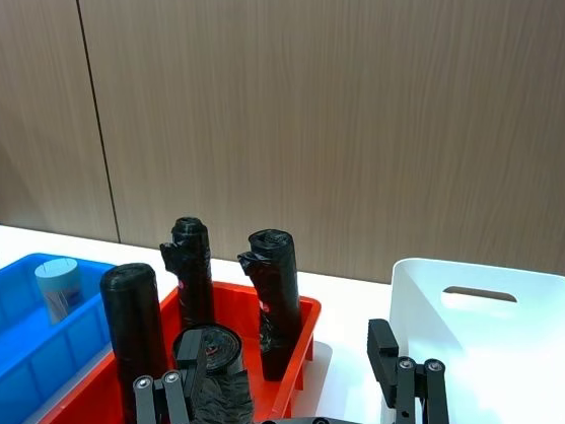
Quick one: depth of the spot at pixel 29,242 in cm? A rough figure will do. Answer in a sentence.
Answer: The spot at pixel 29,242 is at a depth of 77 centimetres.
depth check: the spot at pixel 382,163 beyond the spot at pixel 211,372? (Y/N)
Answer: Y.
distance from camera to the spot at pixel 211,318 in cm? A rough figure will do. Answer in a sentence.
Answer: The distance between the lens and the spot at pixel 211,318 is 48 centimetres.
Distance from the spot at pixel 407,173 to the spot at pixel 29,242 in cm? A rough figure will do. Answer in a sentence.
Answer: The spot at pixel 29,242 and the spot at pixel 407,173 sit about 72 centimetres from each other.
Using depth, how far is the spot at pixel 382,163 from the spot at pixel 211,318 in cm? A rough figure will do. Answer in a sentence.
Answer: The spot at pixel 382,163 and the spot at pixel 211,318 are 31 centimetres apart.
Is the spot at pixel 376,26 nearer than 100 centimetres to the camera or not? (Y/N)
Answer: Y.
Please tell me the depth of the spot at pixel 407,173 as seen from the camera. Answer in cm. A rough figure will do. Answer in a sentence.
Answer: Measured from the camera, the spot at pixel 407,173 is 57 centimetres away.
what is distance of the spot at pixel 170,349 to the camera
Answer in cm. A rough figure will do. Answer in a sentence.
Answer: The distance between the lens and the spot at pixel 170,349 is 46 centimetres.
